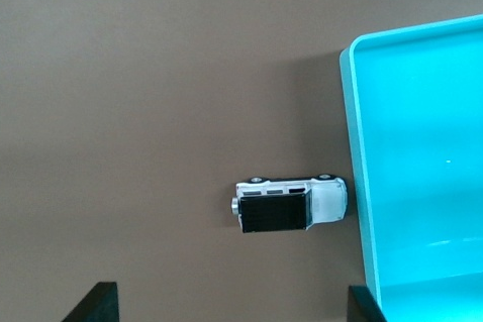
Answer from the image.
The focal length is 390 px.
in-plane offset from the tool axis to the turquoise bin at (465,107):
right by 24.5 centimeters, up by 7.5 centimeters
